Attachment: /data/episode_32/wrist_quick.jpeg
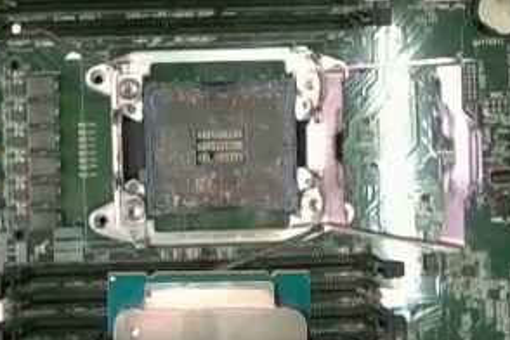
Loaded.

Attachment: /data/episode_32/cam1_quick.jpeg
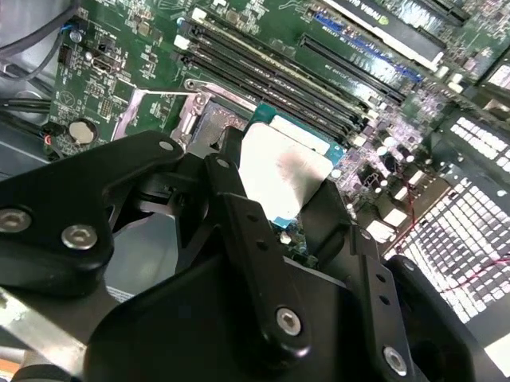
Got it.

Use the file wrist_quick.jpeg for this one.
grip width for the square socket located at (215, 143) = 8.8 centimeters.
